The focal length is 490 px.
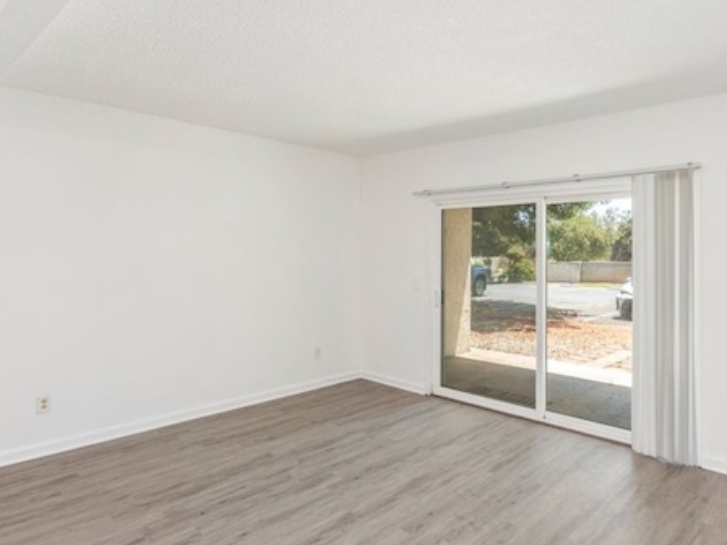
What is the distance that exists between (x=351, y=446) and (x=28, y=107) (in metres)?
3.36

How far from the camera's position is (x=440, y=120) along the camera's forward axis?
3.94 m

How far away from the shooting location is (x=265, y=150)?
4.85 metres

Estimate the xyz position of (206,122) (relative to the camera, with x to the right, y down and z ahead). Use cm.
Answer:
(-134, -131, 430)

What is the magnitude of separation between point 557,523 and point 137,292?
11.4ft

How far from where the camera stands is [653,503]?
278 centimetres

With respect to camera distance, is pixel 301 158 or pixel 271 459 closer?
pixel 271 459

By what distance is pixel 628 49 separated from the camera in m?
2.41

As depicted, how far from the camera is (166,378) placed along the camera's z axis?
14.2 feet

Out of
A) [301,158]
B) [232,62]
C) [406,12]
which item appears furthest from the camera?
[301,158]

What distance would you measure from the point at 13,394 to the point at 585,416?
426 centimetres

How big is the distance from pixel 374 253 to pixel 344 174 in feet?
3.19

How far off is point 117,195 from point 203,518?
8.26 feet

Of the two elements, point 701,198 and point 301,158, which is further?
point 301,158

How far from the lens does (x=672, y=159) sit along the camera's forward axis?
327cm

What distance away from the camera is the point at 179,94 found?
139 inches

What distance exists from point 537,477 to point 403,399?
6.26ft

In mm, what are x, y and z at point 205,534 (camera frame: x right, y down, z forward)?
(-808, 1358, 2697)

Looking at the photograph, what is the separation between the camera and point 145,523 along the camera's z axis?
2.82 metres

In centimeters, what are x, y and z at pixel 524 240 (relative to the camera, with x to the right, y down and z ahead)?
(148, -29, 430)

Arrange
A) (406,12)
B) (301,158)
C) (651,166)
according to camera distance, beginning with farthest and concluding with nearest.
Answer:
(301,158)
(651,166)
(406,12)

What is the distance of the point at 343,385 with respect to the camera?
548 centimetres

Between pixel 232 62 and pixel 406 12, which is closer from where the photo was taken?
pixel 406 12
